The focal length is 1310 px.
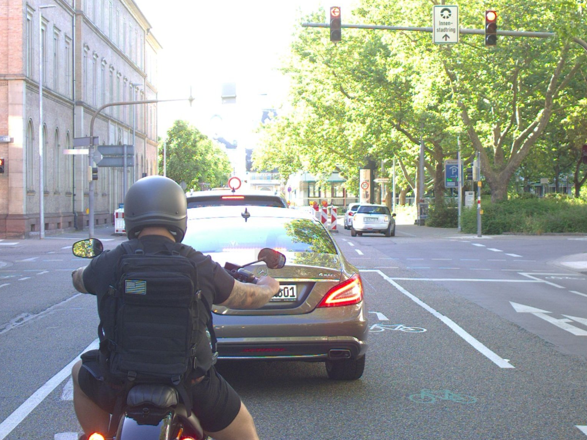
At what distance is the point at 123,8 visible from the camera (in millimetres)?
72959

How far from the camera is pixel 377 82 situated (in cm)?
7092

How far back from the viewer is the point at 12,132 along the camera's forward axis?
158 ft

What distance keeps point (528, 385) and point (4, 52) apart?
40193 millimetres

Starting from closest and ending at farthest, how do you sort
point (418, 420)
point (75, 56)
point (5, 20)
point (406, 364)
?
point (418, 420) → point (406, 364) → point (5, 20) → point (75, 56)

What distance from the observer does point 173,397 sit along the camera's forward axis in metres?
4.83

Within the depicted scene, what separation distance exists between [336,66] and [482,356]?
216 feet

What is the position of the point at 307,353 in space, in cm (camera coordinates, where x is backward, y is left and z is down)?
(-963, -10, 98)

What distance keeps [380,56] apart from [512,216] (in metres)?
17.7

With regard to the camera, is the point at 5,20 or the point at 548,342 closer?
the point at 548,342

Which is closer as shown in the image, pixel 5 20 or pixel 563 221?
pixel 5 20

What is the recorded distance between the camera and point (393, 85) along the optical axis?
7065cm

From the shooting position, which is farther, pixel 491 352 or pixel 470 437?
pixel 491 352

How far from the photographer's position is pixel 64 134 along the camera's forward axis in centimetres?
5504

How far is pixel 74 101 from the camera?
5721cm

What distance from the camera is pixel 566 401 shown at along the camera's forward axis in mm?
9948

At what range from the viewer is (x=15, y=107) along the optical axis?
48246 mm

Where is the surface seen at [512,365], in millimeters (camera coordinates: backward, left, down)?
(-11978, -2006, 1322)

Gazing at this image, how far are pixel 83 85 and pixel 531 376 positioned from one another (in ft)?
167

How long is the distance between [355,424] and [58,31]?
154ft

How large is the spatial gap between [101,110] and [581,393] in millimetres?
54866

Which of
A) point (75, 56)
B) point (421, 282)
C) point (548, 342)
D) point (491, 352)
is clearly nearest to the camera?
point (491, 352)

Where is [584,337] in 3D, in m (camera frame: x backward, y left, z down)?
(-14.71, -3.27, 1.32)
